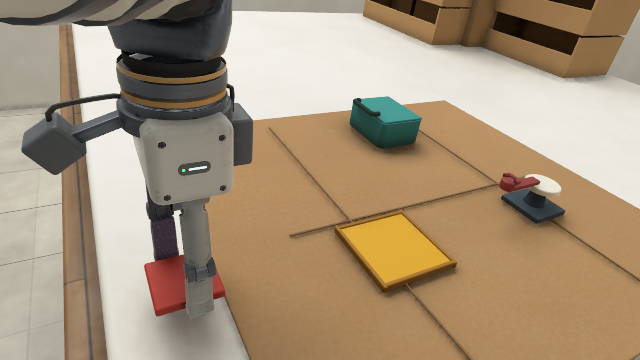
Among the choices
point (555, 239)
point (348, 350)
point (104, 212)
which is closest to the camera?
point (348, 350)

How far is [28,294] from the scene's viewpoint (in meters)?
1.237

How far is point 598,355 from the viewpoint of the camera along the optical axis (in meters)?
0.368

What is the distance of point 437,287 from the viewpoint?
0.416m

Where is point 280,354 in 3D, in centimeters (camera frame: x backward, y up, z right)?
(-33.2, -14.2, -3.2)

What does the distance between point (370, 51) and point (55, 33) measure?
6.005 feet

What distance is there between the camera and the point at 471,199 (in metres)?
0.565

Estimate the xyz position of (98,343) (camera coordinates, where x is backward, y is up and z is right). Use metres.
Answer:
(-0.380, -0.153, -0.207)

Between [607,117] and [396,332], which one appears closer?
[396,332]

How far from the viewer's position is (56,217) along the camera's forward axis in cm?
153.8

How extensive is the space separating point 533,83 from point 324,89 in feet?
2.023

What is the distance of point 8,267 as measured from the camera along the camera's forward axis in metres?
1.314

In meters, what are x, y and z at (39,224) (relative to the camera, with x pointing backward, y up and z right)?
(-1.496, -0.164, -1.031)

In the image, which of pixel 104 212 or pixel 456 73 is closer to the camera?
pixel 104 212

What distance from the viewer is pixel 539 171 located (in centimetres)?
66.0

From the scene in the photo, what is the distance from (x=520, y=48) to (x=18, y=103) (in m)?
2.450

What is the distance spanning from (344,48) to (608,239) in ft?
2.822

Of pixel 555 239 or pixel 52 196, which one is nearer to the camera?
pixel 555 239

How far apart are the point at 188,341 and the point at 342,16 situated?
1.484 meters

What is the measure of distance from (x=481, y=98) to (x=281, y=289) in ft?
2.474

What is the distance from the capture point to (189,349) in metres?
0.331

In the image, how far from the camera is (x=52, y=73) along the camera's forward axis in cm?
220.9

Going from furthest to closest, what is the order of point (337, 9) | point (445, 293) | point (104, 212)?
point (337, 9), point (104, 212), point (445, 293)
